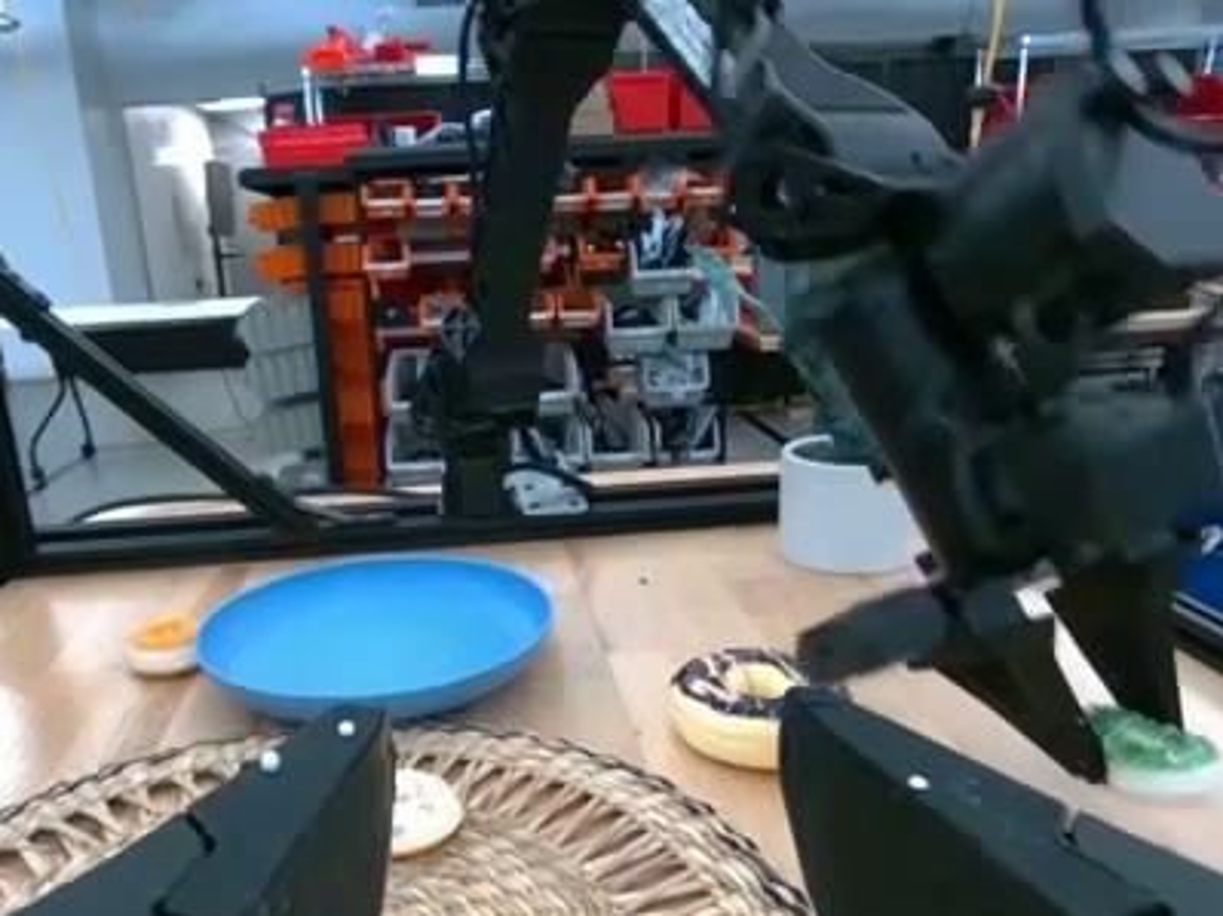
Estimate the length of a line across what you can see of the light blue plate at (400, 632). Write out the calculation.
Actual span ≈ 18.6 cm
Edges: (197, 644), (543, 634)
Span in the image = √((543 - 197)² + (644 - 634)²) = 346 px
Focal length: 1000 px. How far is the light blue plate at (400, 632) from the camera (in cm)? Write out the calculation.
Distance from the camera = focal length · actual span / span in the image = 1000 · 18.6 / 346 = 53.8 cm
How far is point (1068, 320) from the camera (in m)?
0.32
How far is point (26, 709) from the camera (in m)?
0.53
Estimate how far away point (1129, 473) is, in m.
0.31
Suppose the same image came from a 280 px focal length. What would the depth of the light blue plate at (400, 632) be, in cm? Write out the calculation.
Distance from the camera = focal length · actual span / span in the image = 280 · 18.6 / 346 = 15.1 cm
